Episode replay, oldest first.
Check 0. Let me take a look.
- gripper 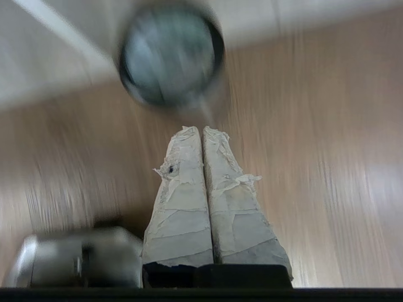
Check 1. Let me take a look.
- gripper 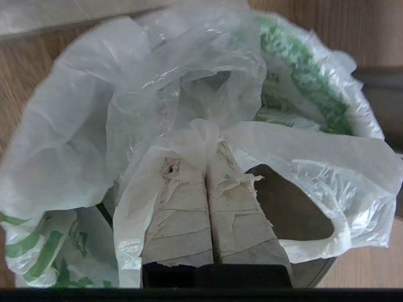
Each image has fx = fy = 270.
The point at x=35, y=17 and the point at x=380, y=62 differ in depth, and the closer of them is the point at x=35, y=17.
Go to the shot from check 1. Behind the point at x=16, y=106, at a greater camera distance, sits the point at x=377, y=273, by 13.0 in.
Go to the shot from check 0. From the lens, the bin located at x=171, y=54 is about 22.3 in away.
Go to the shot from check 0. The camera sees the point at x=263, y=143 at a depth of 31.7 in.
